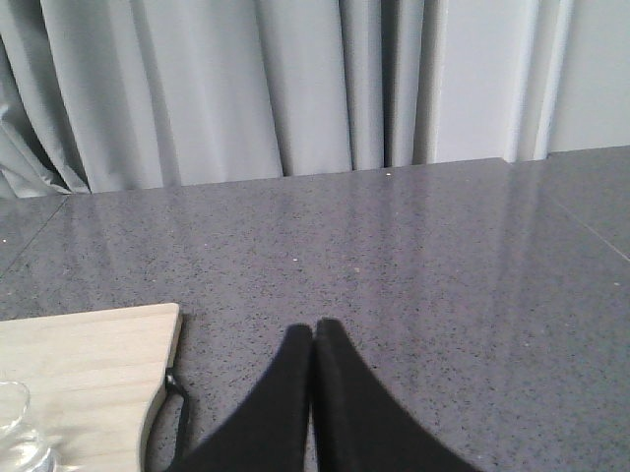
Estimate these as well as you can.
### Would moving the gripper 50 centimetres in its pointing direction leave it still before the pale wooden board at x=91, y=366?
no

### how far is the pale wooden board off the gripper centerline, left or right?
left: 17.8 centimetres

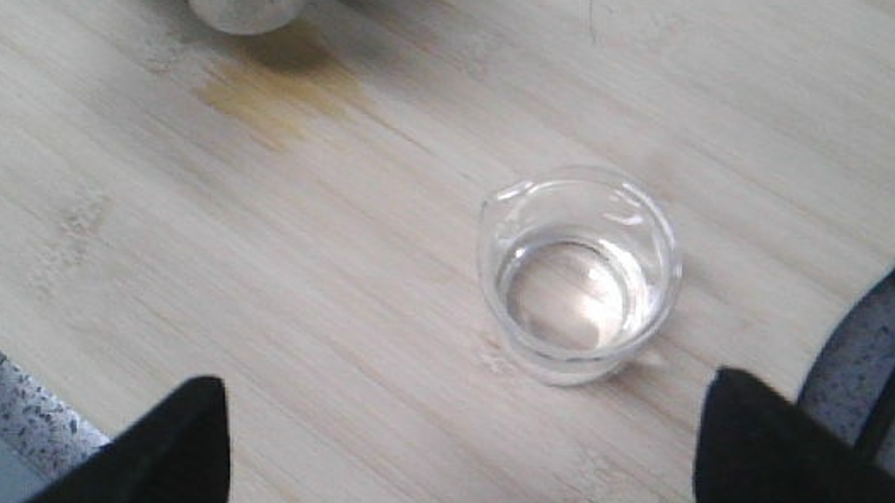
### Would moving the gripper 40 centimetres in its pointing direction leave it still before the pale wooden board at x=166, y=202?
no

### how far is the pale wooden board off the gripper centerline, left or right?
left: 9.9 centimetres

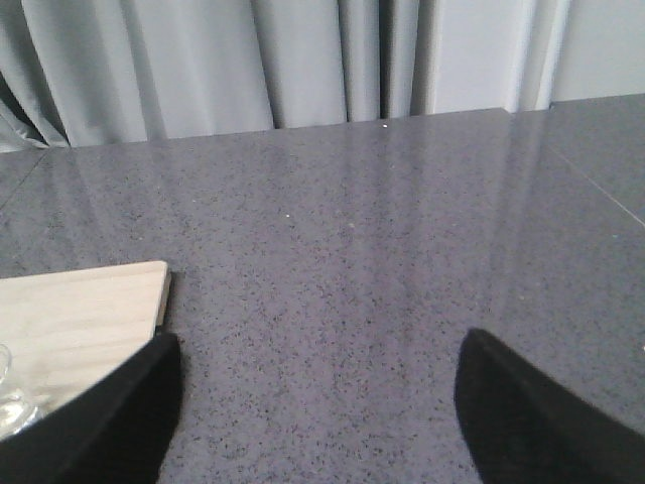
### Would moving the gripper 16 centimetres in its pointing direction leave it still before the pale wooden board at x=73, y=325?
yes

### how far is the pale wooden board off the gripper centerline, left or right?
left: 19.3 centimetres

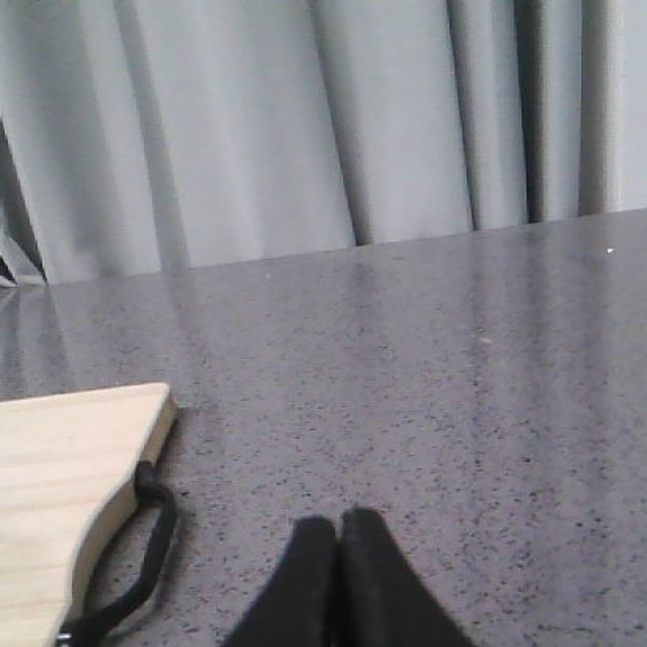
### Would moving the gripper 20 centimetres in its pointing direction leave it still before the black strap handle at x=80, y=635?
no

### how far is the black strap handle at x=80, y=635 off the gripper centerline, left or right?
left: 8.0 centimetres

